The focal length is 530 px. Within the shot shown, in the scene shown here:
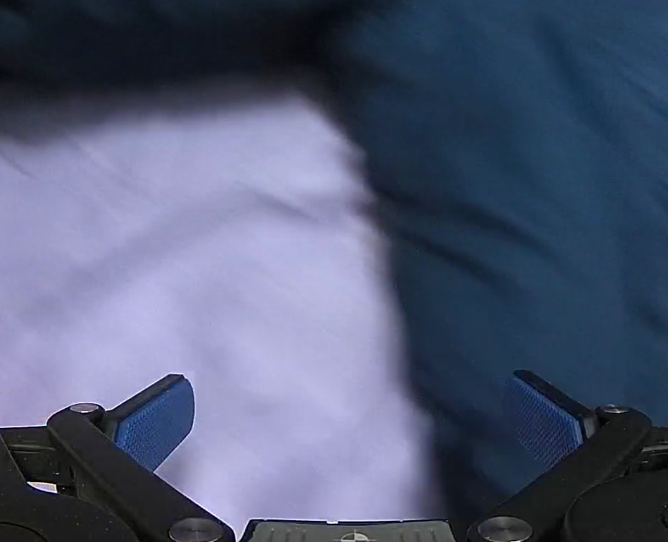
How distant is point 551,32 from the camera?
248mm

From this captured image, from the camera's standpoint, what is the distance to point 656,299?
19.1cm

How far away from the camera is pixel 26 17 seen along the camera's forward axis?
0.686 feet

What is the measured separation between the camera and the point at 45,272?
216 mm

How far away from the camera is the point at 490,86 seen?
233mm

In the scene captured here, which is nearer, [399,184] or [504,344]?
[504,344]

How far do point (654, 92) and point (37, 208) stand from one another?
344 mm

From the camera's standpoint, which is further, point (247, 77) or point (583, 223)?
point (247, 77)

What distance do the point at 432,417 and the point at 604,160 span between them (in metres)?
0.15

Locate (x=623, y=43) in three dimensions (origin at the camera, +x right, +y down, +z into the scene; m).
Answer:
(0.176, -0.137, 0.259)

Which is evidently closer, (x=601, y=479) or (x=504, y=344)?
(x=601, y=479)

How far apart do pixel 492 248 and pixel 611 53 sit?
0.521 ft

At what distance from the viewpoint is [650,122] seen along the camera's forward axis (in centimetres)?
23.9

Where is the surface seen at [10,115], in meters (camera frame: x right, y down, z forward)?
(-0.195, -0.091, 0.258)

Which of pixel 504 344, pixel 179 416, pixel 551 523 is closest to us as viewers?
pixel 551 523

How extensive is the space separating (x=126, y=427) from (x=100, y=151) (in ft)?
0.63

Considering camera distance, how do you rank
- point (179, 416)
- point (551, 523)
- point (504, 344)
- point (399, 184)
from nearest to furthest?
1. point (551, 523)
2. point (179, 416)
3. point (504, 344)
4. point (399, 184)

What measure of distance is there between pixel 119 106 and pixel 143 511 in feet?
0.81

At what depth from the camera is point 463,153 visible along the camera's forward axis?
0.723ft

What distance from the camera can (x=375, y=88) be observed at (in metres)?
0.24

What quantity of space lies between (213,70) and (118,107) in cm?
5.7

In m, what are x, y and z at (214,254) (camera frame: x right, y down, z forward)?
(-0.052, -0.007, 0.224)

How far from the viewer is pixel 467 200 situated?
213 mm
